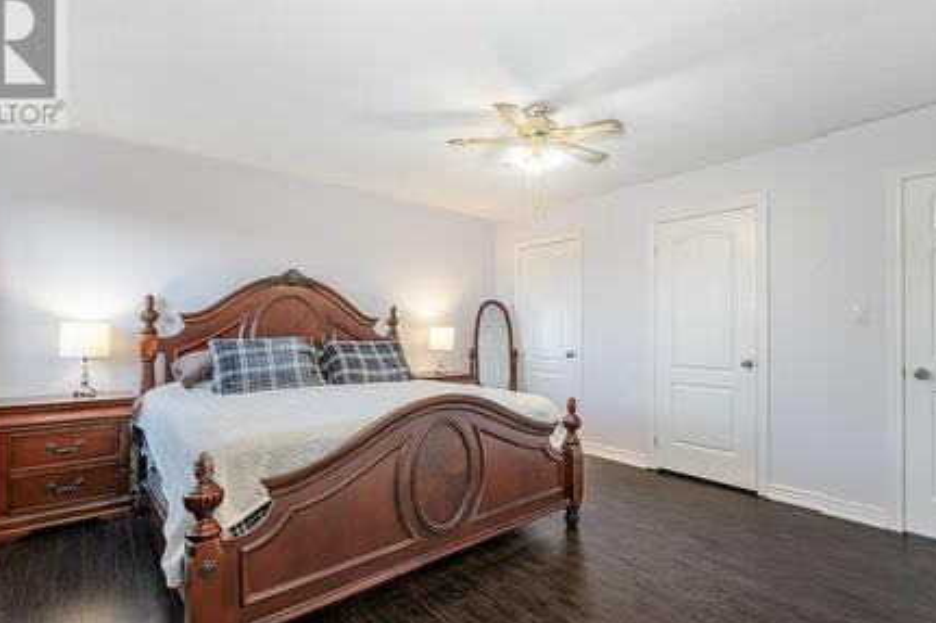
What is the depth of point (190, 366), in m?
3.20
